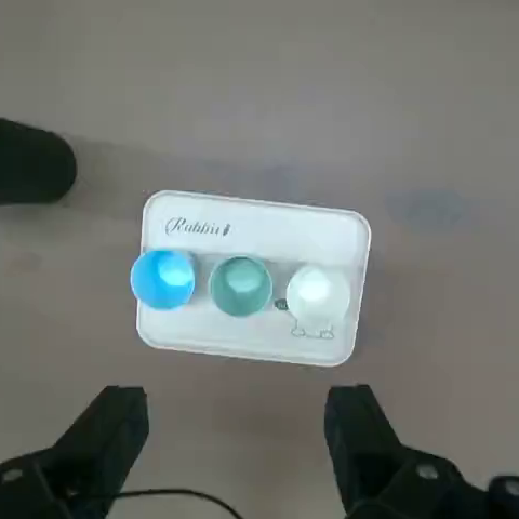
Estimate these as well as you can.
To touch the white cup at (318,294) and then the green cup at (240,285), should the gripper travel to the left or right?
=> Left
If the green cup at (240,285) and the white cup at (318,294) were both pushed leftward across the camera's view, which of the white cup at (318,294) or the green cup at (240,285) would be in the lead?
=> The green cup
